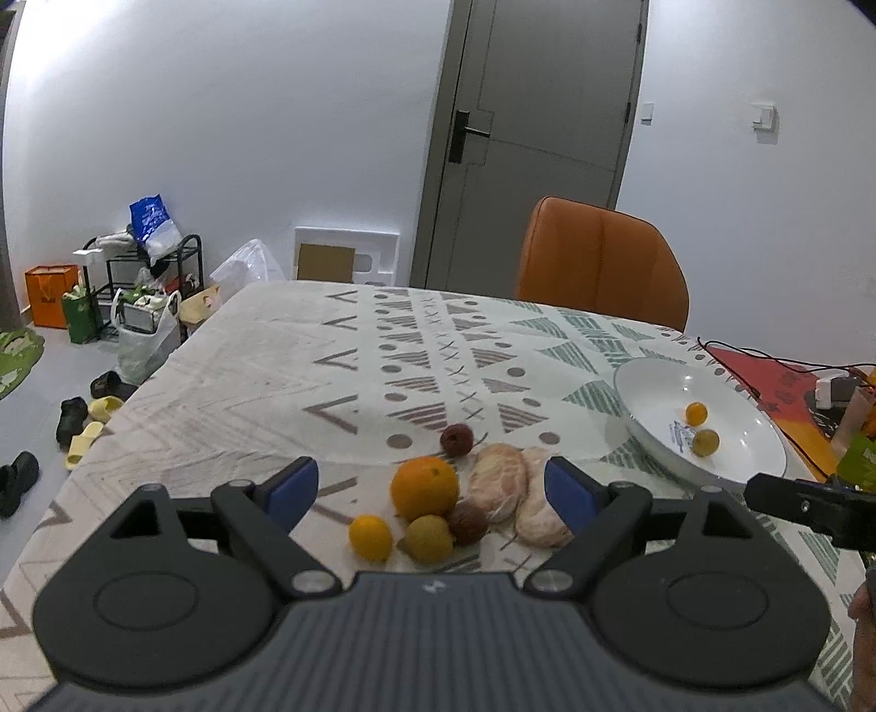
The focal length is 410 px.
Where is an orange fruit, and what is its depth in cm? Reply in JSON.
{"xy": [424, 485], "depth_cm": 22.7}
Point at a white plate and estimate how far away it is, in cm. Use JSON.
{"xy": [655, 389], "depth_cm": 39.5}
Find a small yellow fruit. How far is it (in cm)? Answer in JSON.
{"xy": [369, 532], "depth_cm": 20.7}
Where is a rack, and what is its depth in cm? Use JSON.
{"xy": [190, 248], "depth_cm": 155.5}
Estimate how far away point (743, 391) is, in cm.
42.5
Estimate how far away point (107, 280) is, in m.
1.588
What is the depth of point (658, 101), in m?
1.253
